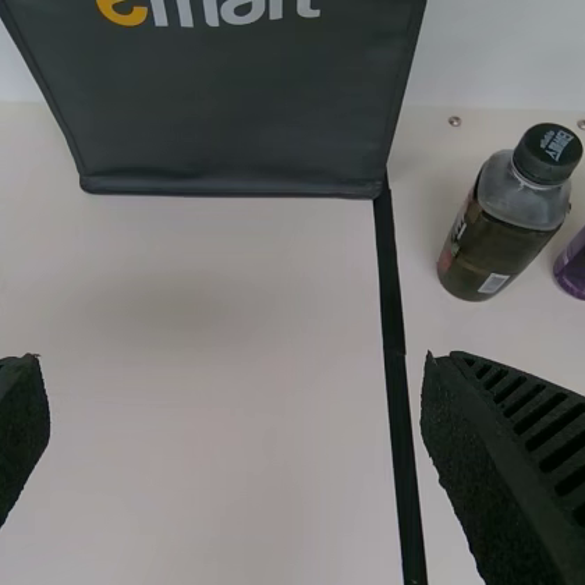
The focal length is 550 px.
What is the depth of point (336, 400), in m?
0.455
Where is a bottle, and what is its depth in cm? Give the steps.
Location: (516, 208)
Endpoints: (471, 192), (553, 233)
Apparent size = √((553 - 471)² + (233 - 192)²) = 92 px
Real size ≈ 6.5 cm
Depth = focal length × real size / apparent size = 550 × 6.5 / 92 = 38.9 cm
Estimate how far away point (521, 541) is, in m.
0.072
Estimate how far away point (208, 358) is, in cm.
46.9
